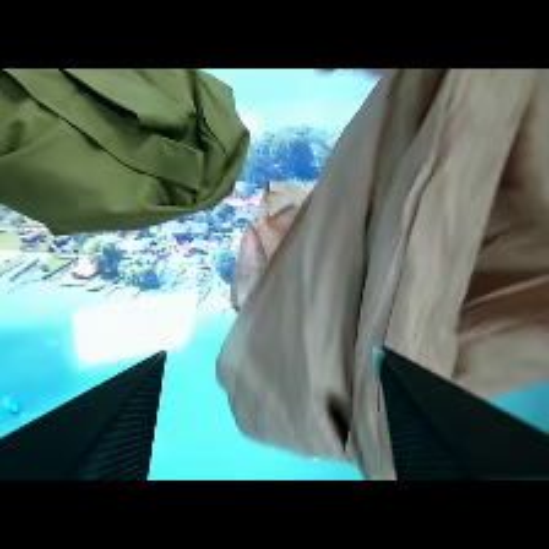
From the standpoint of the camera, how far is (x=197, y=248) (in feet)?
2.075

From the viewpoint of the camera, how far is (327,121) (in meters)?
0.766

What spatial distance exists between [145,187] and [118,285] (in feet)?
0.356

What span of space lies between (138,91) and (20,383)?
317 mm

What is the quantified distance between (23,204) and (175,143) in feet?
0.553

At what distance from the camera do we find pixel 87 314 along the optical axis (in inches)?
22.39

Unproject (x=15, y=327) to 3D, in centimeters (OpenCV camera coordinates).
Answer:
(-22.3, 4.0, 54.6)

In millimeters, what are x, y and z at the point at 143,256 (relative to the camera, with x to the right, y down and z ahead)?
(-117, -29, 611)

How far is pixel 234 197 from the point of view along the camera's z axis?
675mm

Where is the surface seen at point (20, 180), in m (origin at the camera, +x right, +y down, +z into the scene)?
(-0.230, -0.102, 0.576)

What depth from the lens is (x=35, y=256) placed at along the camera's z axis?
1.907ft

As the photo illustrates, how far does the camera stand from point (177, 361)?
57.3 centimetres

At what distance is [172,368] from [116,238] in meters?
0.151

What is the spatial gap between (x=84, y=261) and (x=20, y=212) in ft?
0.267

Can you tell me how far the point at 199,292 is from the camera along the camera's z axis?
0.611m

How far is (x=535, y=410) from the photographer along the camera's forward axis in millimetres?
655

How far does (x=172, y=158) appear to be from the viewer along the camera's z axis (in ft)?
2.071

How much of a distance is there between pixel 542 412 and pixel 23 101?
64.4 cm
